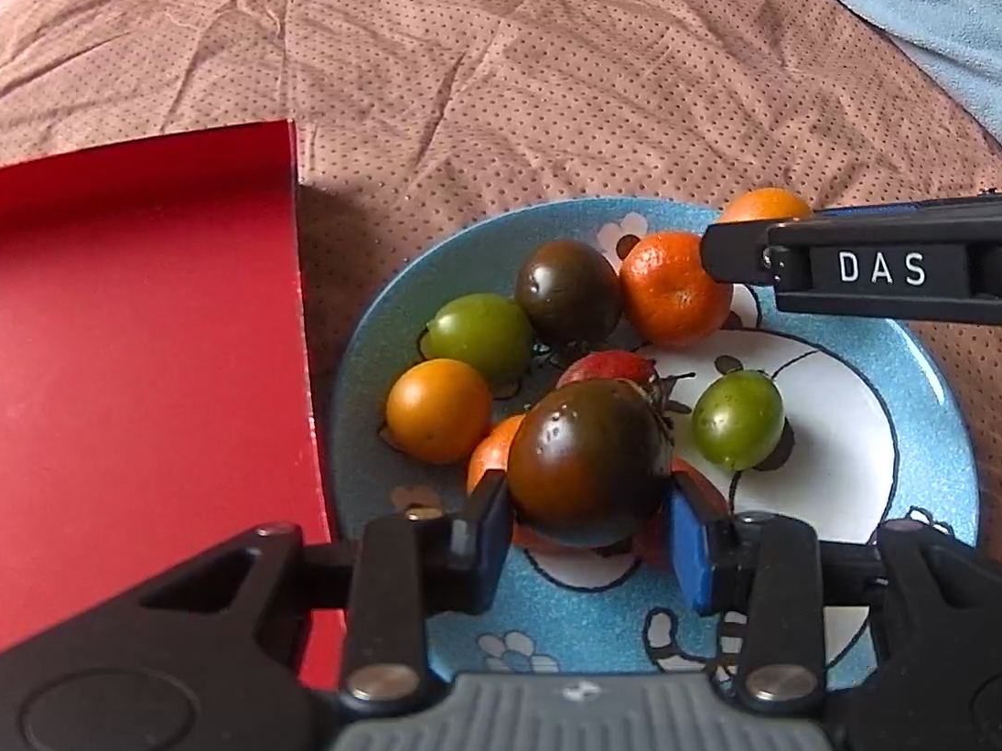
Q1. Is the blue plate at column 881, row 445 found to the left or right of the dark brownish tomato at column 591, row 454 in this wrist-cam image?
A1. Right.

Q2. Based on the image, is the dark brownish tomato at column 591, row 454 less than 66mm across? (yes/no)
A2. Yes.

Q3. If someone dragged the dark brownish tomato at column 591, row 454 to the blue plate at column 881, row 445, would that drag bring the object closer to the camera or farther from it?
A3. Farther.

